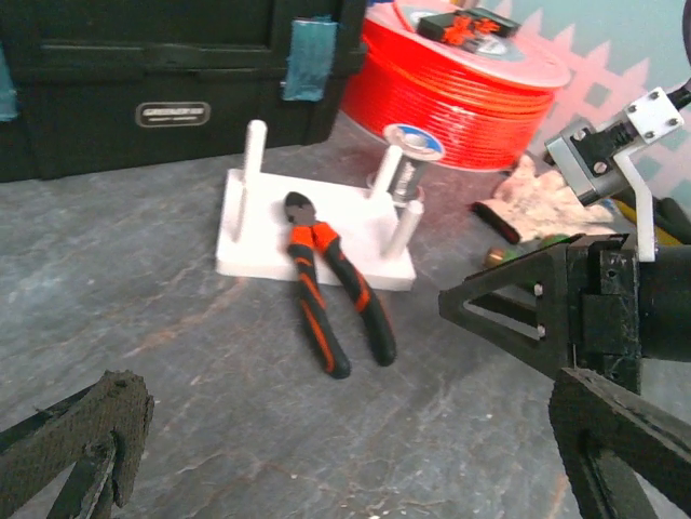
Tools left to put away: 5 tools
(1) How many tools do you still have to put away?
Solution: I still have 5 tools to put away.
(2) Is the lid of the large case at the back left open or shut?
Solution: The lid of the case is shut.
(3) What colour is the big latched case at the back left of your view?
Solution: Black
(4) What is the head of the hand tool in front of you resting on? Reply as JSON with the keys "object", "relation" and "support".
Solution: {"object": "pliers", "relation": "on", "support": "white base with upright pegs"}
(5) Kindly provide the distance between the point at (x=502, y=456) and the pliers at pixel (x=307, y=279). Use inches. Return JSON.
Solution: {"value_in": 7.0}
(6) What depth does the camera see the point at (x=17, y=110) at, in inches? Return JSON.
Solution: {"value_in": 11.3}
(7) How far from the point at (x=85, y=406) is the point at (x=612, y=357), in inches? Return JSON.
Solution: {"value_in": 8.0}
(8) Find which of the pliers at pixel (x=307, y=279) and the point at (x=85, y=406) lies farther from the camera. Return JSON.
Solution: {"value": "pliers at pixel (x=307, y=279)"}
